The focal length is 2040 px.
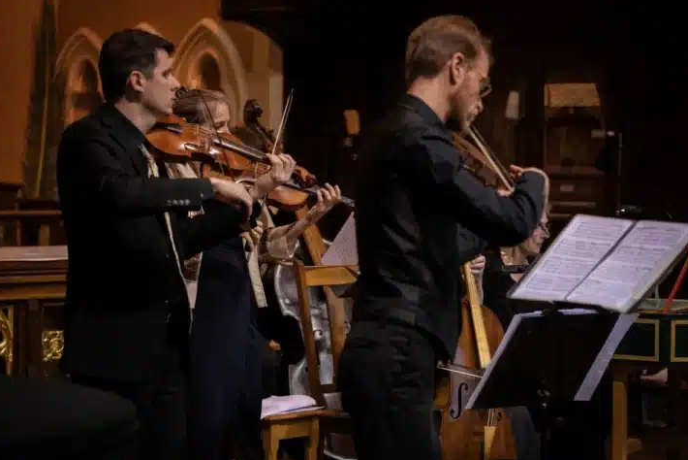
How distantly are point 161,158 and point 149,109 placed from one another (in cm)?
105

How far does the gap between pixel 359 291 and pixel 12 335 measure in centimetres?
265

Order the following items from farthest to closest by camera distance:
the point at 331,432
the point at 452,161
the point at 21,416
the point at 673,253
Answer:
the point at 331,432, the point at 673,253, the point at 452,161, the point at 21,416

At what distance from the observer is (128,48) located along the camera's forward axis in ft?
15.9

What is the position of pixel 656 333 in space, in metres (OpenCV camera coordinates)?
(1.15, 0.38, 7.53)

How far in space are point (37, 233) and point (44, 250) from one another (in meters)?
5.28

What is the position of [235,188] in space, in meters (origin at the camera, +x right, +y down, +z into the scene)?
(-0.25, -0.10, 4.76)

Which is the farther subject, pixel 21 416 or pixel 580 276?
pixel 580 276

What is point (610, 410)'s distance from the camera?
8.13 metres

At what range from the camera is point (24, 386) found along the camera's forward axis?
8.99ft

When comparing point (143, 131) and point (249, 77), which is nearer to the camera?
point (143, 131)

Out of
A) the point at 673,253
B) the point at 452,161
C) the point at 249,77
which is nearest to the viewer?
the point at 452,161

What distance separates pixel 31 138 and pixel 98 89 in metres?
0.72

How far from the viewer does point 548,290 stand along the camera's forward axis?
4.71 meters

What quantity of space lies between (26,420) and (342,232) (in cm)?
424

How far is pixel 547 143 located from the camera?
1163 centimetres

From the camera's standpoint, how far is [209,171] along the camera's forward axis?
22.6 feet

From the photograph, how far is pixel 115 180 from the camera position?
14.6ft

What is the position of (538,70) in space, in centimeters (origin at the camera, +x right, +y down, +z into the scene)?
(108, -88, 1133)

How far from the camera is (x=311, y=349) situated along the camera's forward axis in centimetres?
662

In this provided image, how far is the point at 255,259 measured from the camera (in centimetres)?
730

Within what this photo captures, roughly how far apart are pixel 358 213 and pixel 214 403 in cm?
249
